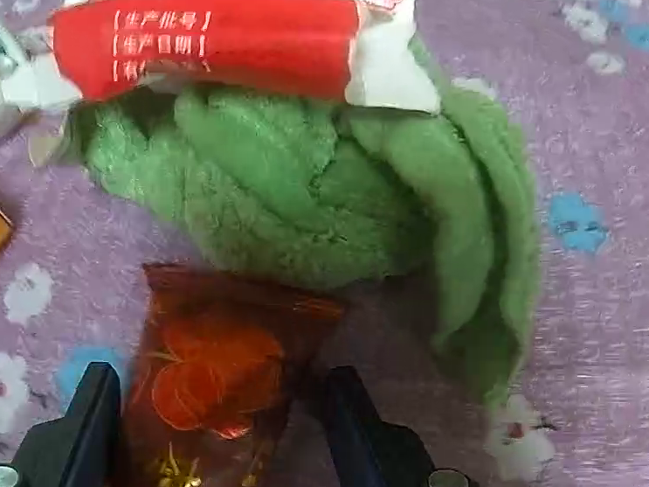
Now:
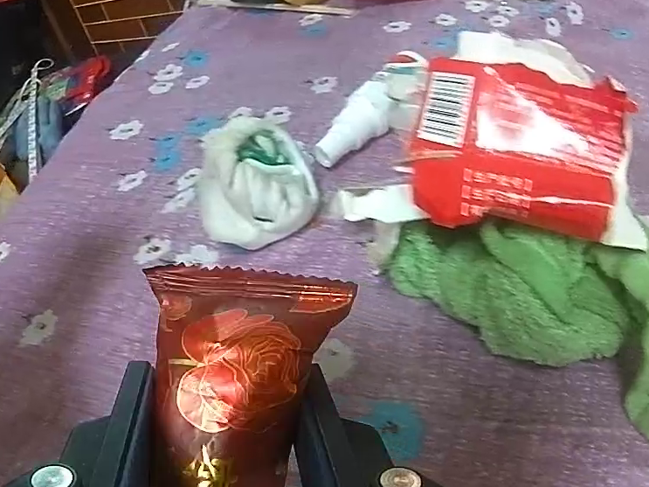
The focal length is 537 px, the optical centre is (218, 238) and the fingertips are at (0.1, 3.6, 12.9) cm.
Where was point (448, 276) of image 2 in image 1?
[152, 170]
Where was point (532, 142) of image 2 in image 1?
out of view
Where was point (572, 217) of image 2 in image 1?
[280, 63]
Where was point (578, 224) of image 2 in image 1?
[295, 74]
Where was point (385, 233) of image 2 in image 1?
[59, 120]
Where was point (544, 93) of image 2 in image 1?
out of view
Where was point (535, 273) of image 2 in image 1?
[243, 156]
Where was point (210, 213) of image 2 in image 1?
out of view
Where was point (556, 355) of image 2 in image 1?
[312, 276]
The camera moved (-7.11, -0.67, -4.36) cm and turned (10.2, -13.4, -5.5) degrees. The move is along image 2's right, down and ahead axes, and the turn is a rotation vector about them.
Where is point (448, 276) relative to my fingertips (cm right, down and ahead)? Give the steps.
Match in image 1: (152, 170)
Lens distortion: too large to triangulate
Depth by eye ≈ 18.9 cm
Right of the camera ≈ 8.7 cm
Down from the camera ≈ 1.4 cm
Offset = (right, down, depth) - fingertips = (8.7, 1.4, 18.9) - (0.1, 3.6, 12.9) = (8.6, -2.2, 6.0) cm
Is that point where the fingertips would close? no
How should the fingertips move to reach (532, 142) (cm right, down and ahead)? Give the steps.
Match in image 1: out of view, so can't triangulate
Depth by eye ≈ 17.1 cm
Right of the camera ≈ 11.6 cm
Down from the camera ≈ -3.5 cm
Offset = (right, down, depth) - fingertips = (11.6, -3.5, 17.1) - (0.1, 3.6, 12.9) = (11.5, -7.1, 4.2) cm
Is that point where the fingertips would close? no
